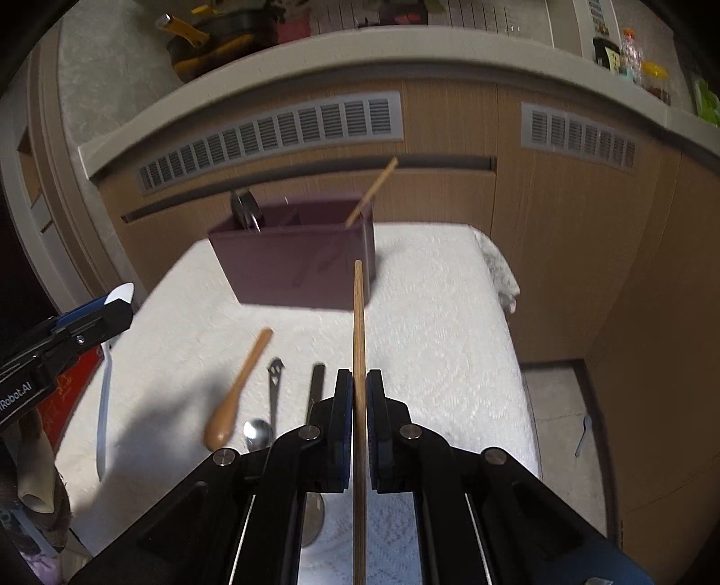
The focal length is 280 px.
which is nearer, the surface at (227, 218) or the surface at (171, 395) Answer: The surface at (171, 395) is closer to the camera.
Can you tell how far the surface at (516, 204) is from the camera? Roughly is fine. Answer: Depth: 40 centimetres.
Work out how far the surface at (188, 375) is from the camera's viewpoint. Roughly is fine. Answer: Roughly 26 centimetres.
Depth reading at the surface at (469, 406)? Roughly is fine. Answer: Approximately 21 centimetres.
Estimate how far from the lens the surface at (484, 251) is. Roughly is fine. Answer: Around 44 centimetres.
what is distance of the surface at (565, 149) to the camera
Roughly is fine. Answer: About 31 centimetres from the camera.
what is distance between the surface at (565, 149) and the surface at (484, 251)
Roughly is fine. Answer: About 25 centimetres apart.
